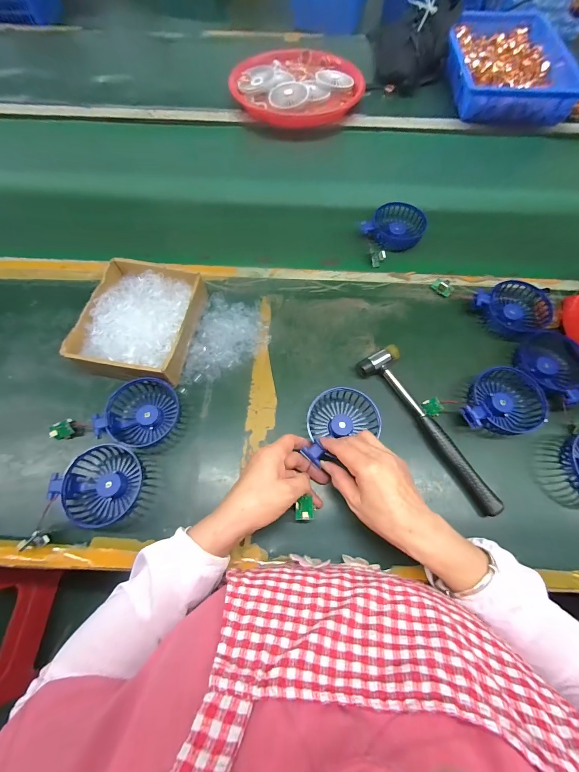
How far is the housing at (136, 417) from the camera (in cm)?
42.3
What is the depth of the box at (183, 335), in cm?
45.2
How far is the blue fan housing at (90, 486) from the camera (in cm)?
38.6
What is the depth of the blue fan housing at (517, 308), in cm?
47.7
